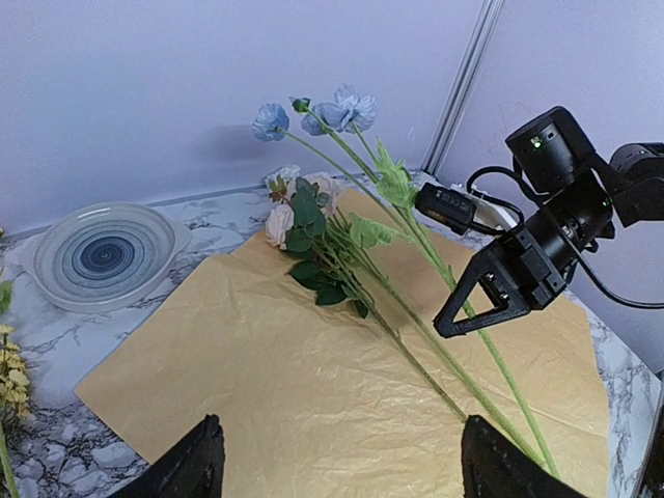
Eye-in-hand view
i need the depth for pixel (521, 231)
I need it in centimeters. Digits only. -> 24.5
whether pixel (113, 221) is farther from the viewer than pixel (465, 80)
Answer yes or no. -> No
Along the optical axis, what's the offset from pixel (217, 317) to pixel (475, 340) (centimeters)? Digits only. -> 6.6
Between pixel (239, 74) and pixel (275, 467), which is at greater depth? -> pixel (239, 74)
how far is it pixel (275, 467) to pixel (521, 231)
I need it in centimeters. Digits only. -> 27.2
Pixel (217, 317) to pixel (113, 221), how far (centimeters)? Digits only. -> 21.5
